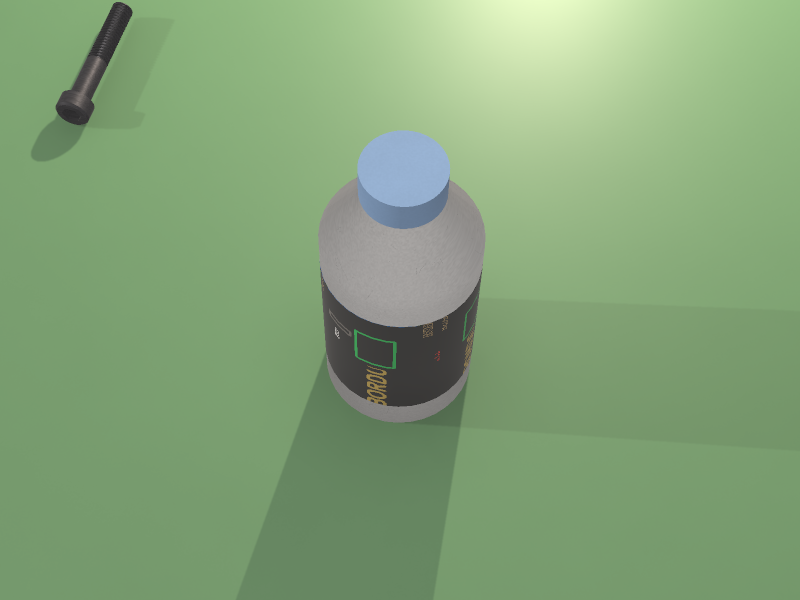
further back: the bottle seen at 400,280 or the bolt seen at 94,67: bolt
distance from camera to the spot at 81,18 (millimetres): 652
lens-to-spot at 250,339 distance (millimetres): 570
distance camera to the spot at 342,217 (millimetres): 472
farther target (the spot at 383,358, the spot at 481,193): spot at 481,193
the spot at 370,223 depth from viewpoint (millimetres): 460
